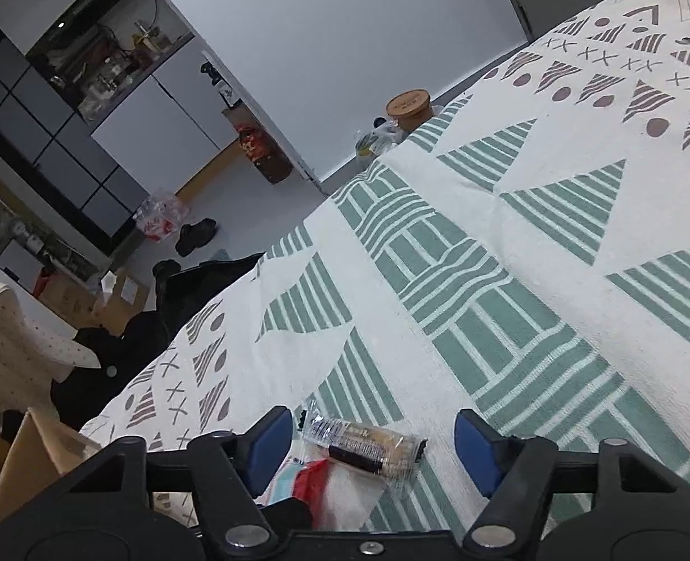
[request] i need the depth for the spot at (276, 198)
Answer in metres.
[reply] 1.593 m
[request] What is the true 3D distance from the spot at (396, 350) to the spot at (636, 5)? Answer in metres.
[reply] 0.410 m
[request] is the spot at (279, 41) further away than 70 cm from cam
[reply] Yep
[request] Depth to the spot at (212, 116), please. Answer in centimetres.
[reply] 218.1 cm
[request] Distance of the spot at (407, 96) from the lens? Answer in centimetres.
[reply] 114.9 cm
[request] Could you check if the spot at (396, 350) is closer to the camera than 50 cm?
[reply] Yep
